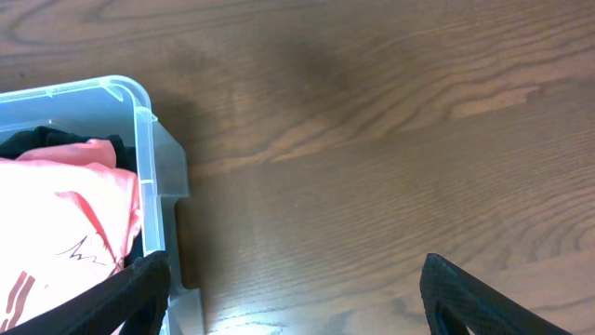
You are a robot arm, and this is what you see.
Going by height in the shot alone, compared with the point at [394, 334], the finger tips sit higher.
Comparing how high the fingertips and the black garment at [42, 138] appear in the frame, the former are lower.
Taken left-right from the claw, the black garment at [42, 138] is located 21.9 centimeters left.
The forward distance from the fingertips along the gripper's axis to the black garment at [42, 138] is 17.1 centimeters.
